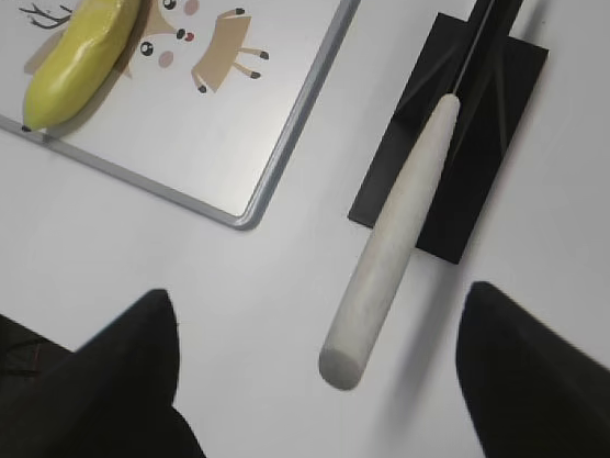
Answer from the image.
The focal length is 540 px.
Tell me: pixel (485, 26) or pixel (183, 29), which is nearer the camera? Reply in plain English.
The nearer one is pixel (485, 26).
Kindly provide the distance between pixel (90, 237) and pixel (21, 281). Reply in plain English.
Around 58 mm, point to point.
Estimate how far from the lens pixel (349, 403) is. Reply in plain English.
That's 350 mm.
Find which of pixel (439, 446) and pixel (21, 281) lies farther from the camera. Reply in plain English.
The farther one is pixel (21, 281).
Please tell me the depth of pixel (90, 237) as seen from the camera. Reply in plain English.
That's 391 mm.
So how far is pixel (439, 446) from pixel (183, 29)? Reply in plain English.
Roughly 335 mm in a straight line.
